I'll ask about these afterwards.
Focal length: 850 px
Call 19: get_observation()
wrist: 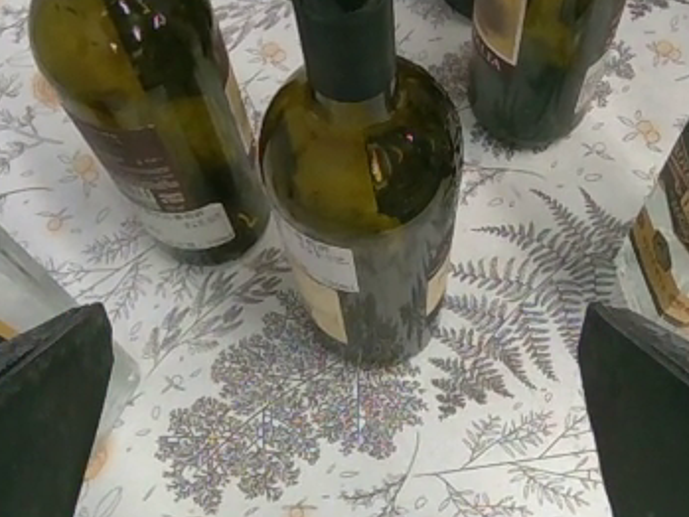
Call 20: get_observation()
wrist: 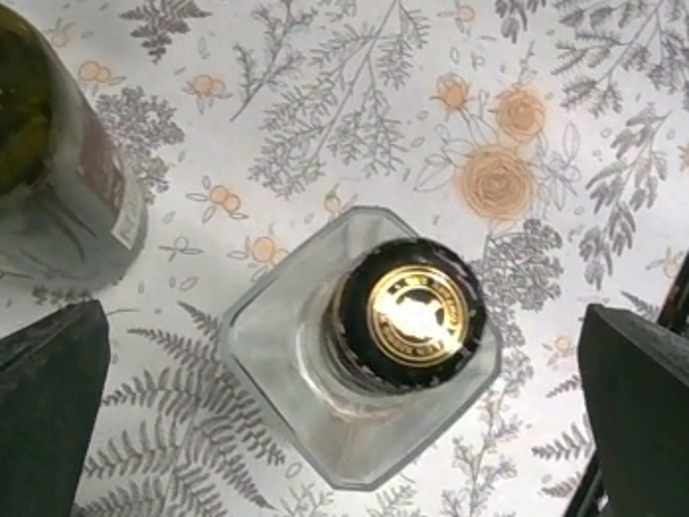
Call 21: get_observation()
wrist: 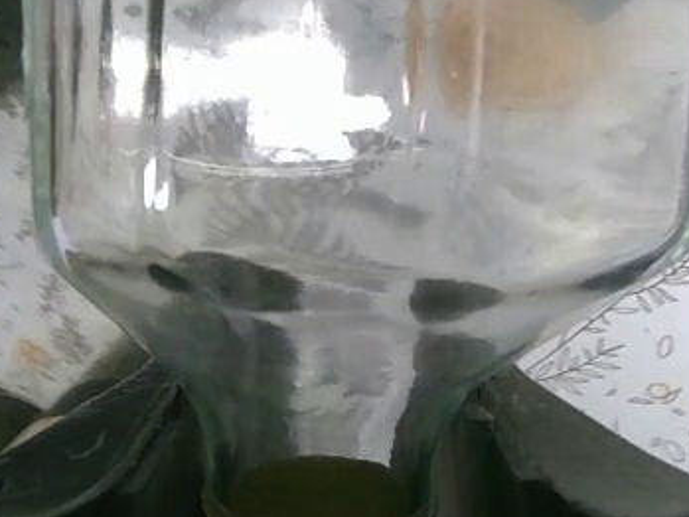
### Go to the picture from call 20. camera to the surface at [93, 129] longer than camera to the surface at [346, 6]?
No.

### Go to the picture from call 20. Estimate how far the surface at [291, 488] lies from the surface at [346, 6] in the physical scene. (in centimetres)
Approximately 25.5 cm.

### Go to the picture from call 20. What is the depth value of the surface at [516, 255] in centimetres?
Approximately 44.7 cm.

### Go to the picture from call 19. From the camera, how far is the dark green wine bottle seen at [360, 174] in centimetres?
Approximately 28.0 cm.

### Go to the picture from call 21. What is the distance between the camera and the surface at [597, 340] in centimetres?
Approximately 26.2 cm.

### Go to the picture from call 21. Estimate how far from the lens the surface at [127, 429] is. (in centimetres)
Approximately 8.9 cm.

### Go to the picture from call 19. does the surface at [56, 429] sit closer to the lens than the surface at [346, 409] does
Yes.

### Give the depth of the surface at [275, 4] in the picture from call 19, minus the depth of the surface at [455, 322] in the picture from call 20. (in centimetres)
40.4 cm.

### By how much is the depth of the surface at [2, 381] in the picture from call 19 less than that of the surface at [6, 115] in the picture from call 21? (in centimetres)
18.6 cm.

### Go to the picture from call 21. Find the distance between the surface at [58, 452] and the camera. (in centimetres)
Approximately 8.2 cm.

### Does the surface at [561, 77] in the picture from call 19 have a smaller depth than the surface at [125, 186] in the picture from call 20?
No.

